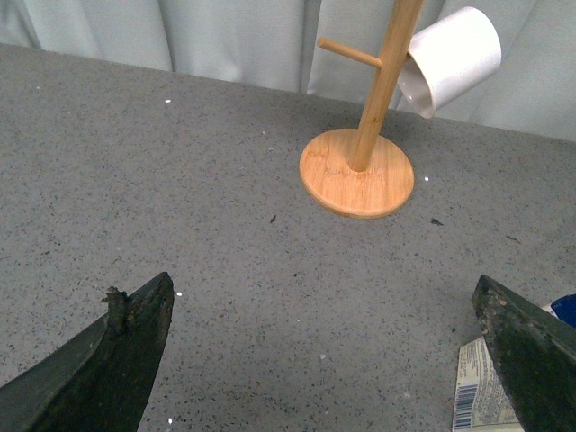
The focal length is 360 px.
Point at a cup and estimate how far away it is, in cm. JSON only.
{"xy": [454, 53], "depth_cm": 29.2}
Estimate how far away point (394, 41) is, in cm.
28.5
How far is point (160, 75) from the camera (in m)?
0.510
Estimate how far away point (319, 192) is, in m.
0.384
